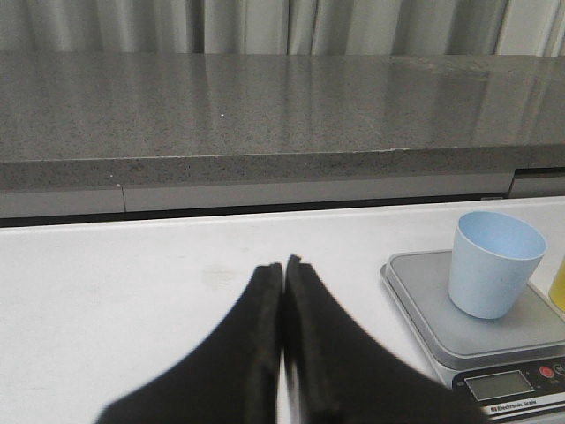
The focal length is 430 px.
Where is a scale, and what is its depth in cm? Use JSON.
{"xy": [494, 328], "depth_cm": 40.7}
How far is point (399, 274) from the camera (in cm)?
47.0
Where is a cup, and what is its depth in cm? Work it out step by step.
Position in the image: (493, 275)
Endpoints: (485, 318), (506, 214)
Apparent size = √((506 - 485)² + (318 - 214)²) = 106 px
Actual size ≈ 10.1 cm
Depth = focal length · actual size / apparent size = 430 · 10.1 / 106 = 41.0 cm
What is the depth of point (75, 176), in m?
0.555
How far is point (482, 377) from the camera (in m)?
0.375
